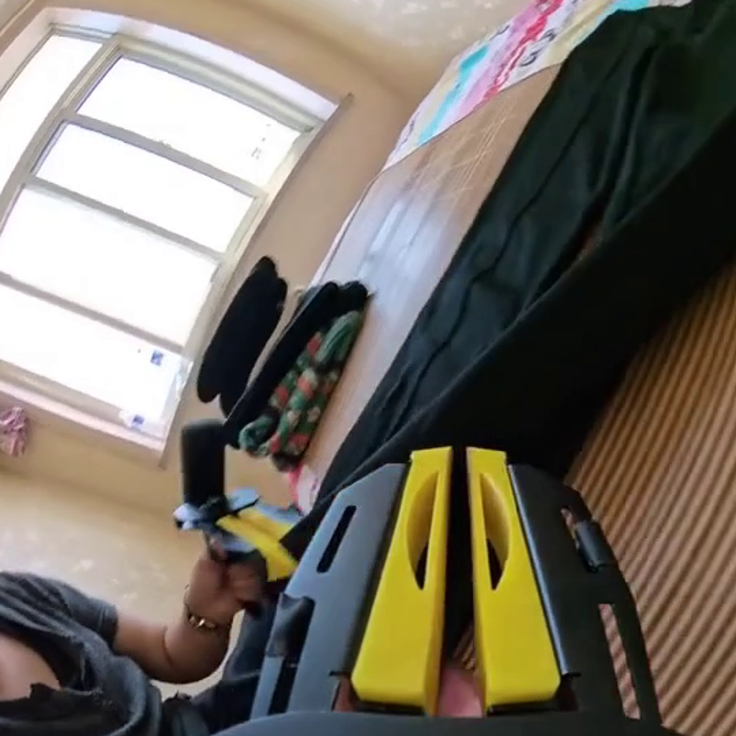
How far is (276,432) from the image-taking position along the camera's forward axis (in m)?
0.637

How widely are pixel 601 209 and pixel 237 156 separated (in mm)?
1899

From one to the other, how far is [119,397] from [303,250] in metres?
1.044

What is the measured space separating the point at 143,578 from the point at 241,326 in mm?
1017

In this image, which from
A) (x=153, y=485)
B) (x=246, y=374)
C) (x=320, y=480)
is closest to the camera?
(x=320, y=480)

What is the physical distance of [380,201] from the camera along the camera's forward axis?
3.369 ft

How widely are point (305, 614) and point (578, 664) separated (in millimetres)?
53

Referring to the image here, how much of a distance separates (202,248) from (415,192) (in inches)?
49.29

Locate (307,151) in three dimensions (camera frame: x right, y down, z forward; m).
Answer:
(-0.306, -0.981, 1.658)

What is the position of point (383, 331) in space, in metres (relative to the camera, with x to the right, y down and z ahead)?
(0.022, -0.054, 0.580)

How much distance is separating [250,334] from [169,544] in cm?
111.9

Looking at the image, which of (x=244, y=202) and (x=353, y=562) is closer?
(x=353, y=562)

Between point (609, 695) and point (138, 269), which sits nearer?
point (609, 695)

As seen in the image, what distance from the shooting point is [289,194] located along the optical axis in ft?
5.504

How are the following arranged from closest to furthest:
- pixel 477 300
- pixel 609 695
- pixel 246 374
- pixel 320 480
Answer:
pixel 609 695, pixel 477 300, pixel 320 480, pixel 246 374

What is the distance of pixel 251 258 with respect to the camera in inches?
66.62

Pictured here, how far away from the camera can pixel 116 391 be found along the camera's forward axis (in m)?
1.612

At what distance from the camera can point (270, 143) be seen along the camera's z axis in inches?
69.86

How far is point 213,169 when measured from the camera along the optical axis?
1.692 metres

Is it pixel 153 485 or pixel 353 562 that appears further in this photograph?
pixel 153 485

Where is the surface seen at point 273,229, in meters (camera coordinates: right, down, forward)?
(-0.428, -0.614, 1.683)

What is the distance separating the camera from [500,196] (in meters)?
0.436

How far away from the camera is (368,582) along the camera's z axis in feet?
0.228
